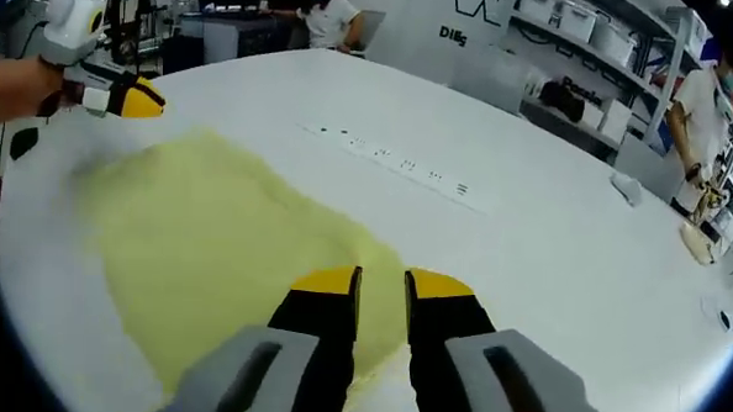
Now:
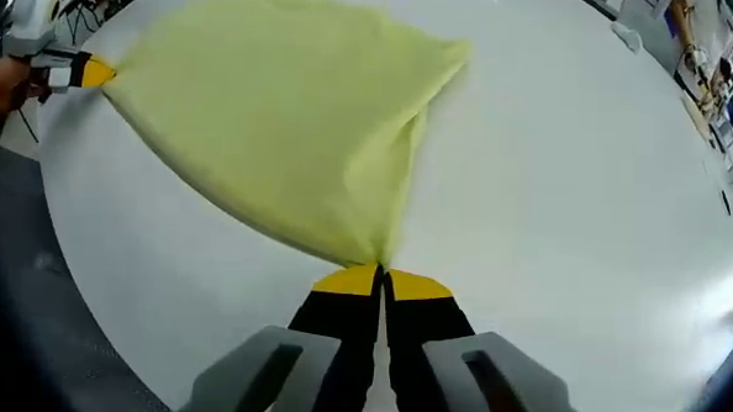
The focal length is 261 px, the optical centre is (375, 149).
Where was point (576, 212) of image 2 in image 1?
out of view
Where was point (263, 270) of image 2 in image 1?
out of view
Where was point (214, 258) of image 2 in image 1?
out of view
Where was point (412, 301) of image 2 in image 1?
on the gripper
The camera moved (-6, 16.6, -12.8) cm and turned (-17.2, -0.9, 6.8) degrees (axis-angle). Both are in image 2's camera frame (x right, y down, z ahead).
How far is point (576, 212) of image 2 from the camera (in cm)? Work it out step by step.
Match in image 1: out of view, so can't triangulate
Depth ≈ 14.6 cm
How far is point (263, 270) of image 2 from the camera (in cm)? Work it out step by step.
Match in image 1: out of view, so can't triangulate
Depth ≈ 11.3 cm
